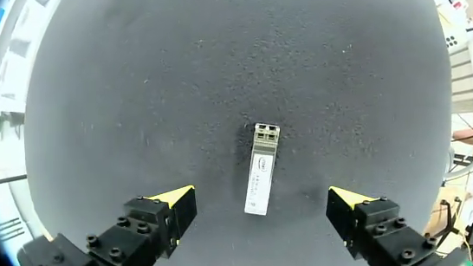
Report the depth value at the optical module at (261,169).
It's roughly 103 mm from the lens.
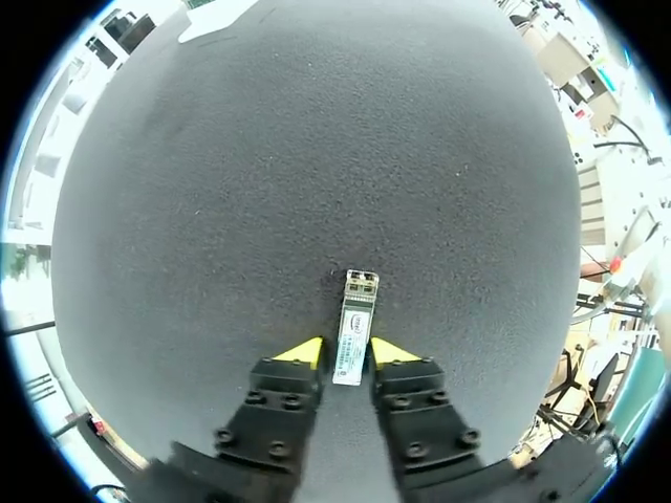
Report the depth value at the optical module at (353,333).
It's roughly 94 mm from the lens.
